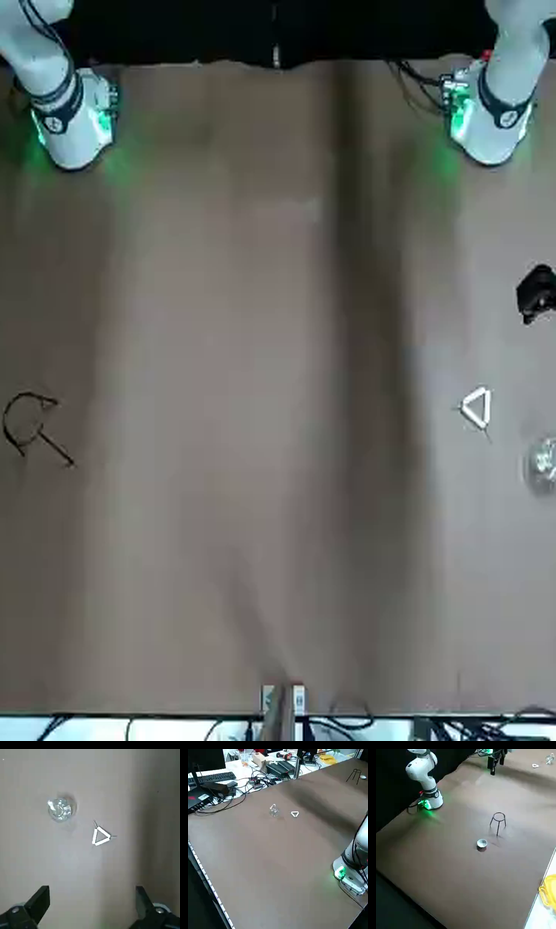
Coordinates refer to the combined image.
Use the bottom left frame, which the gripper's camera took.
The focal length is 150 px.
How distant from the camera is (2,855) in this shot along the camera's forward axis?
60.4 cm

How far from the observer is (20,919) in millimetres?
90

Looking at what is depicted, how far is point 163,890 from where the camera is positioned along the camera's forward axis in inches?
21.24

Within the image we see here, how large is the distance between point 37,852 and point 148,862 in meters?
0.426

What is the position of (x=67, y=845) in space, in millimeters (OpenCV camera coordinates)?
(-84, 23, 556)

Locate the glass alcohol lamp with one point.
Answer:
(60, 809)

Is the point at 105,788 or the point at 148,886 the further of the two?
the point at 148,886

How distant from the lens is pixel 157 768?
1.499ft

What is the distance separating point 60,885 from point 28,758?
1.561 ft

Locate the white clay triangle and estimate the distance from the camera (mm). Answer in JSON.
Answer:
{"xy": [100, 837], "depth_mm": 531}

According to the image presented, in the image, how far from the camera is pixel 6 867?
61.3 centimetres

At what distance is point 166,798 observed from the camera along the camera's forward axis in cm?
47.1

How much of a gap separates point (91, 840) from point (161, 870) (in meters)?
0.285

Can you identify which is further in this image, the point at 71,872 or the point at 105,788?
the point at 71,872

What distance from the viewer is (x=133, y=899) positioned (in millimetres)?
565

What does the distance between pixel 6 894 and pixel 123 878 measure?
0.501 metres

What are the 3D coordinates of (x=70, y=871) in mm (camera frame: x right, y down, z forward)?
(-75, 127, 577)

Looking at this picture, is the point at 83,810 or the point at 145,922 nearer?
the point at 145,922

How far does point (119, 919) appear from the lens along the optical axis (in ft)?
1.945
